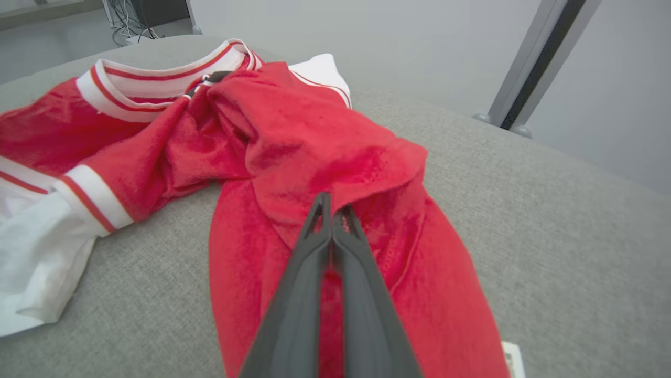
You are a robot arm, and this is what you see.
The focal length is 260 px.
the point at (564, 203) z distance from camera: 6.9 inches.
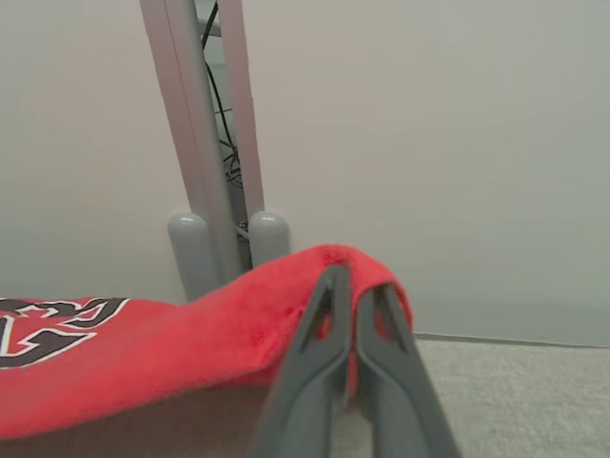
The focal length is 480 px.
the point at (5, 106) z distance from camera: 16.4 inches.
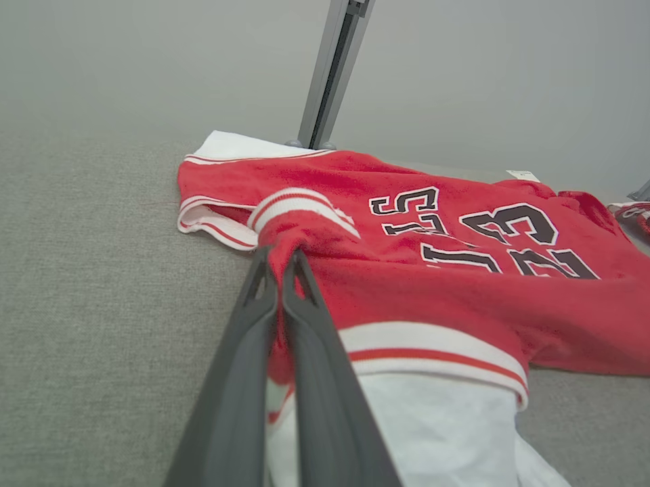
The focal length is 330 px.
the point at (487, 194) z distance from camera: 12.3 inches.
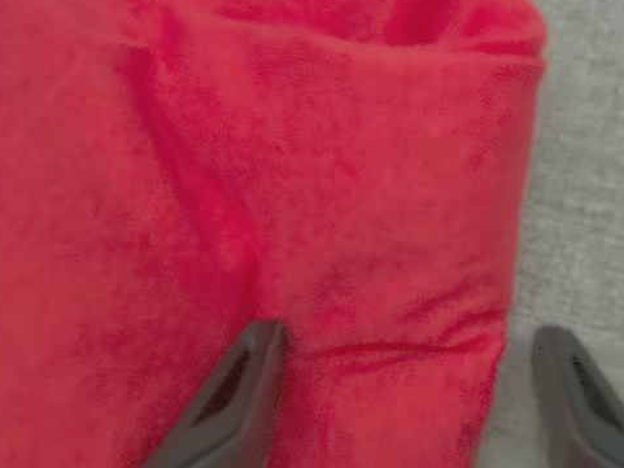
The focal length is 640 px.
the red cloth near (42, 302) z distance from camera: 4.2 inches.
